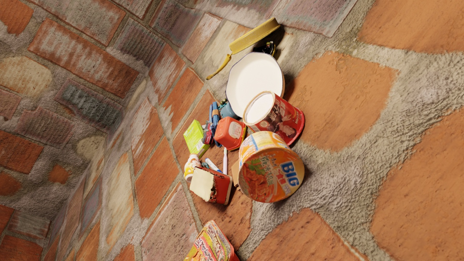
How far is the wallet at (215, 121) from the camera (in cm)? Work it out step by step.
Opposite edges: (215, 101), (217, 146)
Actual size: about 15.8 cm
Size in the image = sqrt((217 - 215)^2 + (146 - 101)^2) = 45 px
Focal length: about 330 px
Distance from the camera = focal length * actual size / size in the image = 330 * 15.8 / 45 = 115.9 cm
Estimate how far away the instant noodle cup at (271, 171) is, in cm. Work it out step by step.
Opposite edges: (271, 131), (271, 202)
Actual size: about 16.8 cm
Size in the image = 202 - 131 = 71 px
Distance from the camera = focal length * actual size / size in the image = 330 * 16.8 / 71 = 78.1 cm
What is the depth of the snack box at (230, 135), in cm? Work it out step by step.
Opposite edges: (238, 120), (227, 149)
Actual size: about 10.0 cm
Size in the image = sqrt((238 - 227)^2 + (149 - 120)^2) = 31 px
Distance from the camera = focal length * actual size / size in the image = 330 * 10.0 / 31 = 106.5 cm
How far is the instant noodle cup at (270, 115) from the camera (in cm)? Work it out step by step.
Opposite edges: (248, 103), (299, 135)
Actual size: about 15.7 cm
Size in the image = sqrt((299 - 248)^2 + (135 - 103)^2) = 60 px
Distance from the camera = focal length * actual size / size in the image = 330 * 15.7 / 60 = 86.3 cm
